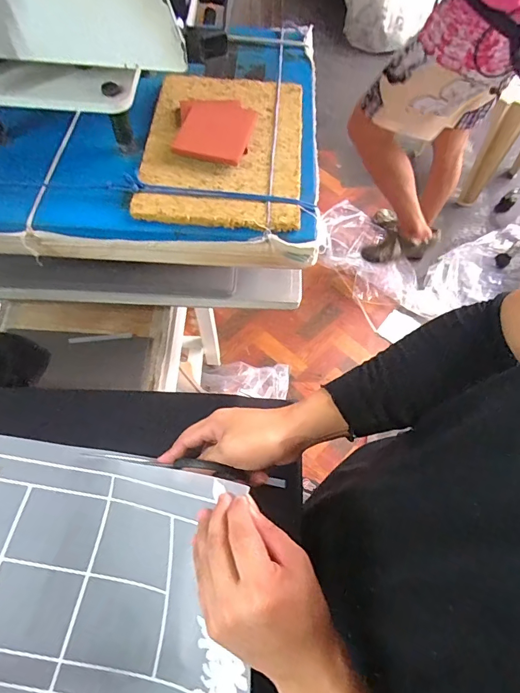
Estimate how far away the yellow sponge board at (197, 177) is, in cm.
50.1
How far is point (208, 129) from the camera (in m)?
0.494
